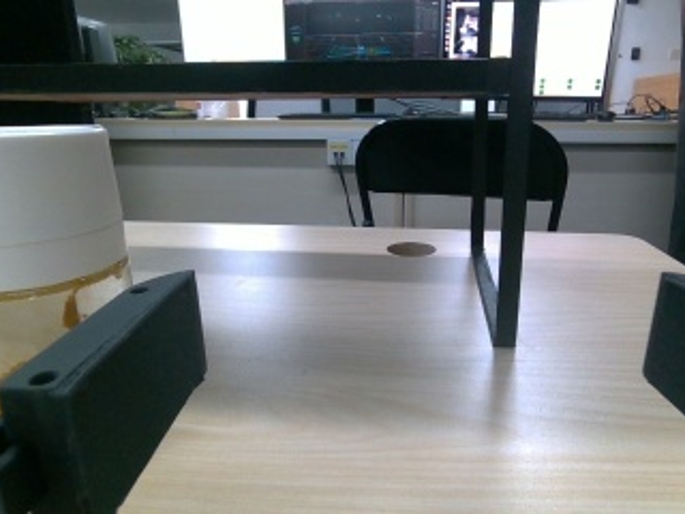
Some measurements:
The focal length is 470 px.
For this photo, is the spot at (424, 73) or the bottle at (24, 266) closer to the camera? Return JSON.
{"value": "bottle at (24, 266)"}
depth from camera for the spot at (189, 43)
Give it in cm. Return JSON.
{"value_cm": 420.5}
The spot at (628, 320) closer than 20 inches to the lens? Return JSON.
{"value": true}
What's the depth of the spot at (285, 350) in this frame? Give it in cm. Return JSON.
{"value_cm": 28.5}
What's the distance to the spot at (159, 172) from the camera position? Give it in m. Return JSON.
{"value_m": 1.684}
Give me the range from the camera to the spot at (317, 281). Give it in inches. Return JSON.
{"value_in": 15.8}
